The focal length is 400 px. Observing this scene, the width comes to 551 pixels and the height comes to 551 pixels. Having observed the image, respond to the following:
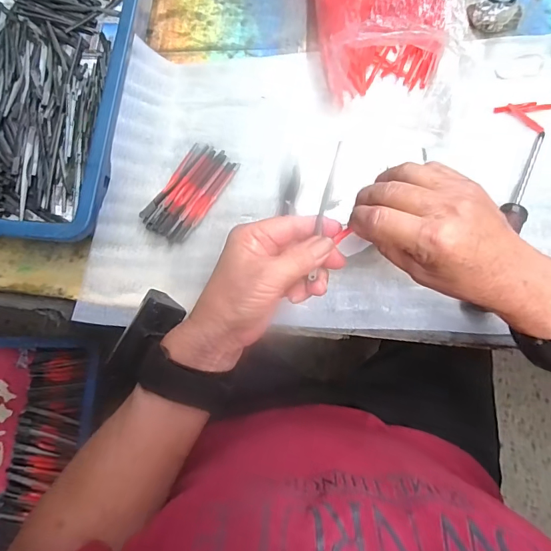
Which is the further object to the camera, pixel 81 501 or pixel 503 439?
pixel 503 439

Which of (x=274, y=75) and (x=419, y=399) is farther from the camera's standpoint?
(x=419, y=399)

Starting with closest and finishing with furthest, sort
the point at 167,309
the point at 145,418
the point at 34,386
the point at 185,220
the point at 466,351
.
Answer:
the point at 145,418 → the point at 167,309 → the point at 185,220 → the point at 466,351 → the point at 34,386

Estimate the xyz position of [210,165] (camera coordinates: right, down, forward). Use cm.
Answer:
(-7.1, -12.1, 40.8)

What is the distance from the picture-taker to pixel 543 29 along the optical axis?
1.419 ft

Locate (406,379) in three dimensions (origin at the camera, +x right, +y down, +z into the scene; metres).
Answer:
(0.151, 0.114, 0.504)

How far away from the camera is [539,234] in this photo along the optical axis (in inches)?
16.21

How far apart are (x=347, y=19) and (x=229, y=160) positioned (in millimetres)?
192

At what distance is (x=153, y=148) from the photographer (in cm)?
40.8

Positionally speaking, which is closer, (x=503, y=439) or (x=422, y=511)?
(x=422, y=511)

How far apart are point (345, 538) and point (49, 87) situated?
1.554ft

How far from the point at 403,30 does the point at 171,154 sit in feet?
0.886

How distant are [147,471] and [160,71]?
1.256 feet

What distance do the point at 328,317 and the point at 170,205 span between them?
0.625 ft

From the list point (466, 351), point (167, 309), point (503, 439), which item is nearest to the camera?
point (167, 309)

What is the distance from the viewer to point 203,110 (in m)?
0.423

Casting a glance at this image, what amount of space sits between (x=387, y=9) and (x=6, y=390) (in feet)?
2.368

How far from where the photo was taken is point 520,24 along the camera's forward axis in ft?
1.427

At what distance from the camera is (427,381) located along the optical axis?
1.649 ft

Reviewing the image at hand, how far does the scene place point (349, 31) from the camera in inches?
14.63

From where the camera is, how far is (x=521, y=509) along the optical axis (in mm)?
903

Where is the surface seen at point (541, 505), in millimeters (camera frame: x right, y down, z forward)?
(507, 426, 888)

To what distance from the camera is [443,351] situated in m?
0.502
